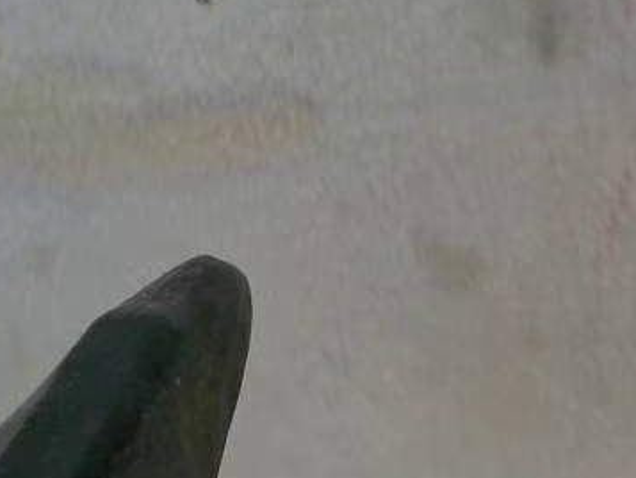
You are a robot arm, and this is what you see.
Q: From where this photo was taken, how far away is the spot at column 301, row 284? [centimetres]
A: 18.3 cm or so.
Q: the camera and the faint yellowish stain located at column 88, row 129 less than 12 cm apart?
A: no
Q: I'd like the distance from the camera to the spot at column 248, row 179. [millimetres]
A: I'd say 175 mm.
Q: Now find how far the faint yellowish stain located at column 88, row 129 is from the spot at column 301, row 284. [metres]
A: It's about 0.063 m.
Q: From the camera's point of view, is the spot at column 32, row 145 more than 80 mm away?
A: yes
